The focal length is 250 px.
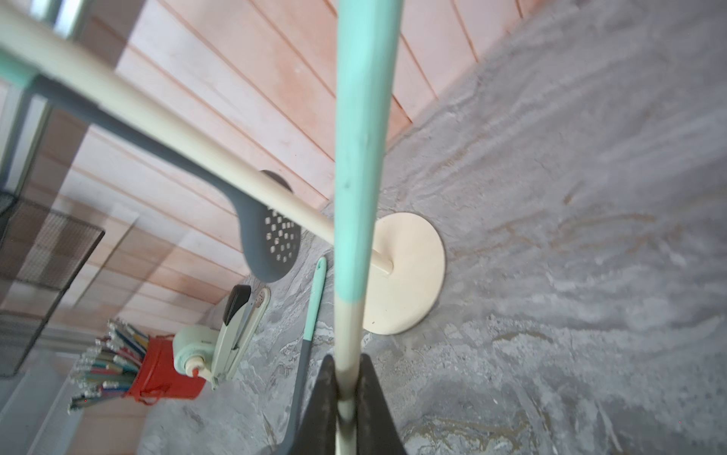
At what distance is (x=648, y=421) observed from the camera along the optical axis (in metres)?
0.142

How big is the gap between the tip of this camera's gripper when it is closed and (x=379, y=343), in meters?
0.199

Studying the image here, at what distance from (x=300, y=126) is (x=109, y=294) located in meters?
0.591

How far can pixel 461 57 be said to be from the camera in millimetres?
356

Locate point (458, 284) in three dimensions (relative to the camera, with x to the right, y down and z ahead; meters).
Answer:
(0.107, 0.054, 0.246)

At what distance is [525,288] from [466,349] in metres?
0.068

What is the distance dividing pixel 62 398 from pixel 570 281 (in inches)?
36.60

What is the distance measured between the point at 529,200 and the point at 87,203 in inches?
25.37

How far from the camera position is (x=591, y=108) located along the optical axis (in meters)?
0.228

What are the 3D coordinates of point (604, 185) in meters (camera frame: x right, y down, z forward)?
(0.201, -0.029, 0.199)

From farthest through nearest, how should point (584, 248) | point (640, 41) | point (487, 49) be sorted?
1. point (487, 49)
2. point (640, 41)
3. point (584, 248)

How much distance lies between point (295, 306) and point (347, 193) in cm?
38.9

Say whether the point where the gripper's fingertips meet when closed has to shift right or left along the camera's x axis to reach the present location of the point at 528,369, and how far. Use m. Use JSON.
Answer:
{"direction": "right", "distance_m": 0.131}

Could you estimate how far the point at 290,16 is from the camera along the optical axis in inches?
12.24

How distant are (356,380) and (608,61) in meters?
0.340

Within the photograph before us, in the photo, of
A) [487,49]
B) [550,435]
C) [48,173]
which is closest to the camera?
[550,435]

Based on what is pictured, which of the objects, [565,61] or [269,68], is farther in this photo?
[269,68]

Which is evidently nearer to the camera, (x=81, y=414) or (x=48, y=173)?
(x=48, y=173)

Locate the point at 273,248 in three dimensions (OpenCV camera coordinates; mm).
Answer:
(-71, 21, 240)

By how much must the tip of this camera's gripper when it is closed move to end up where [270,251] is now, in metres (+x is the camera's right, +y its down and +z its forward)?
(-0.074, -0.027, 0.142)

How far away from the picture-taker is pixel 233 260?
56.5 cm

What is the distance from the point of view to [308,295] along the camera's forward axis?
15.84 inches

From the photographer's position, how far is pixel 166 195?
446 millimetres

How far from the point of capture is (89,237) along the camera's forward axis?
44.3 cm

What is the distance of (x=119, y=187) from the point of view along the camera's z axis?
0.424 meters

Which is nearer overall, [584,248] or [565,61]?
[584,248]

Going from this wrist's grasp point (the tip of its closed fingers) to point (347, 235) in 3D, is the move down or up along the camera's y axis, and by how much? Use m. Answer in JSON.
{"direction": "up", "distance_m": 0.048}
